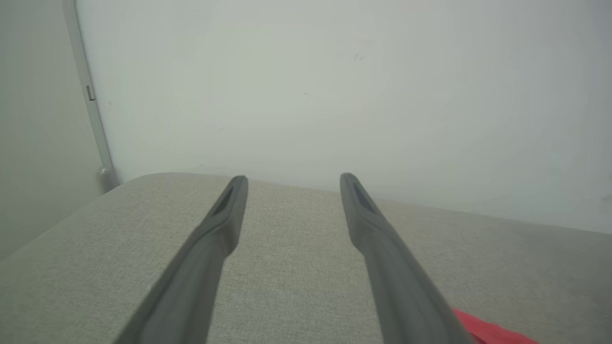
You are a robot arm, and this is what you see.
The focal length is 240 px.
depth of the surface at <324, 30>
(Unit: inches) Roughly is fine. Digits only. 20
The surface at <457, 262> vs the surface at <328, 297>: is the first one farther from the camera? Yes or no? yes
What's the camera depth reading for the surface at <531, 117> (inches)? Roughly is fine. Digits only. 21
